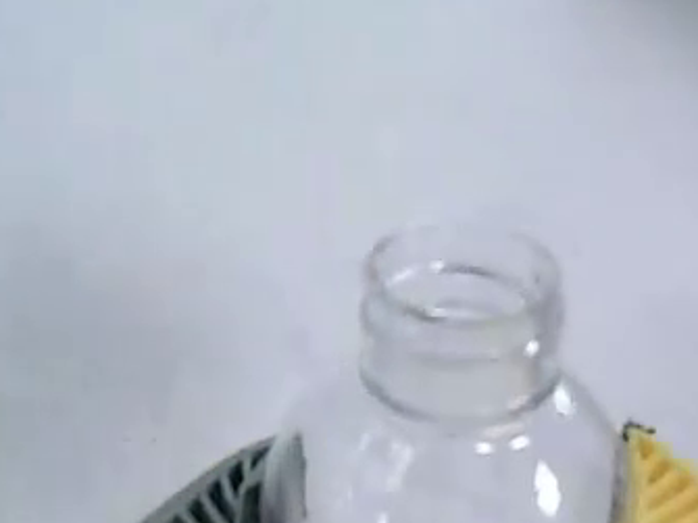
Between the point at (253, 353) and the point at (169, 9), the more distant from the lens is the point at (169, 9).
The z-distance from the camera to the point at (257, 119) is 32.2 cm.
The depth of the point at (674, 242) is 32.1 cm.
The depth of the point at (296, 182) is 31.1 cm.
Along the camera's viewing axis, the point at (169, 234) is 29.3 cm out.
